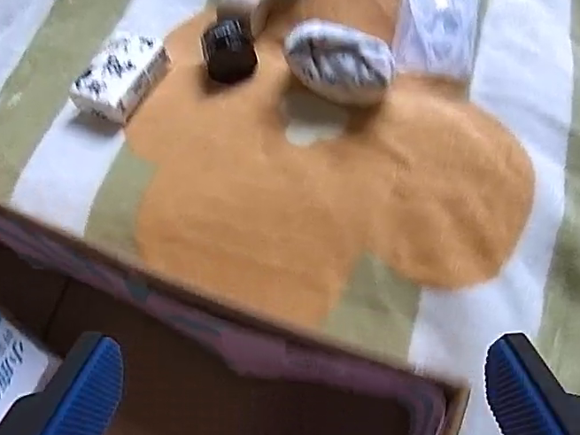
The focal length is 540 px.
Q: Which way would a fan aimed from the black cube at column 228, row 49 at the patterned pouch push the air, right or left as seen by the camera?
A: right
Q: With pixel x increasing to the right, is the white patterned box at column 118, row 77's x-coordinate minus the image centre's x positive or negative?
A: negative
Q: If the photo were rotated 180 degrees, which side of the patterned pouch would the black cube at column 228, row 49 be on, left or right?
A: right
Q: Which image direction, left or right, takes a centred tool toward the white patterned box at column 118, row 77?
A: left
